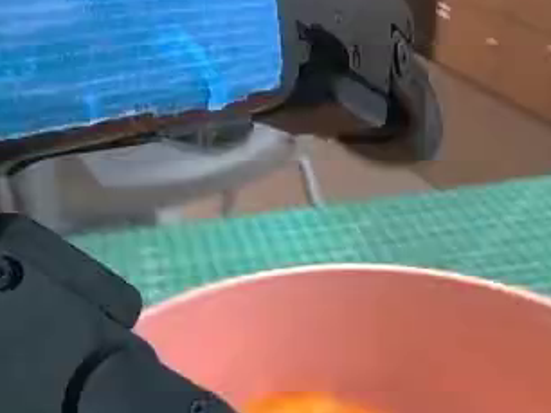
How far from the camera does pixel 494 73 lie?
2414 mm

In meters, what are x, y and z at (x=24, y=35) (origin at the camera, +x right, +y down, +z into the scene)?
(-0.022, -0.015, 0.062)

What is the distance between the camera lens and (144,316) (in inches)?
8.26

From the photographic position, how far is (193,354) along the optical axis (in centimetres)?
21.8

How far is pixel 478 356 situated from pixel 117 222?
881 millimetres

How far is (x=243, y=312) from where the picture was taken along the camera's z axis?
226 millimetres

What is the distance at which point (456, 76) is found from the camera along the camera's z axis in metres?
2.59

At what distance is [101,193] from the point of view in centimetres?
102.1

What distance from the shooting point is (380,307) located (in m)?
0.23

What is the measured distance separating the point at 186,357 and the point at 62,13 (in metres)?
0.17

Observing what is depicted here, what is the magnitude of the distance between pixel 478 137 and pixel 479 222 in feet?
5.76

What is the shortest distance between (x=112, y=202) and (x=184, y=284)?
676mm

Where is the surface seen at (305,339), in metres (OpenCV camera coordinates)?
(0.010, 0.044, 0.234)

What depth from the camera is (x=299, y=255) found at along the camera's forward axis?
412 mm

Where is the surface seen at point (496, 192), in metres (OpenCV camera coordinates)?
(0.150, -0.010, 0.478)

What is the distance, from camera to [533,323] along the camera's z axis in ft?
0.71
